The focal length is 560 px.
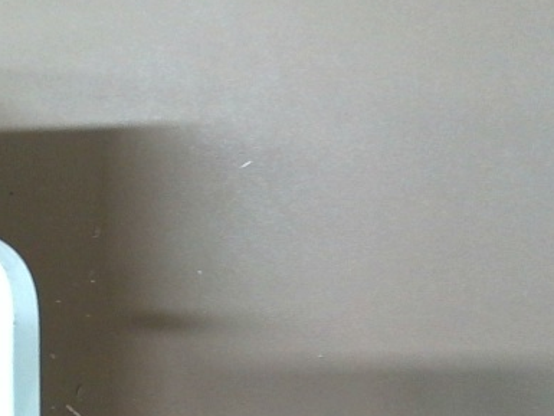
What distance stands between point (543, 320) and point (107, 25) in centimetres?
24.9

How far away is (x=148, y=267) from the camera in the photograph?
0.269m

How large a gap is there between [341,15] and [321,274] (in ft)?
0.399

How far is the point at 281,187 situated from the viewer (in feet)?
0.882

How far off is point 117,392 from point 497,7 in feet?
0.835

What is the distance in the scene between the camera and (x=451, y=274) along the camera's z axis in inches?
10.32

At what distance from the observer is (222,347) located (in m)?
0.264

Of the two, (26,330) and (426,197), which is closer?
(26,330)

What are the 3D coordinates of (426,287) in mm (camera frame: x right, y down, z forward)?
(69, 37, 262)

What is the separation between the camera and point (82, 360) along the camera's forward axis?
0.874 ft

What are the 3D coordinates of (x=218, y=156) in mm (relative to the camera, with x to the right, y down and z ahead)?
(-29, -24, 271)

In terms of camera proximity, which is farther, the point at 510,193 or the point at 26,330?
the point at 510,193

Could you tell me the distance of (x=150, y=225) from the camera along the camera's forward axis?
0.270 m

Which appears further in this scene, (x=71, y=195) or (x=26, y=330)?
(x=71, y=195)

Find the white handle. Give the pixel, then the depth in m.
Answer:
[7,403], 0.110 m

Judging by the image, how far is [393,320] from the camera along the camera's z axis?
0.262 meters

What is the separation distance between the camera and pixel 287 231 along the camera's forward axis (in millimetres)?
267

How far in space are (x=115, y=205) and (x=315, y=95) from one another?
11.0cm
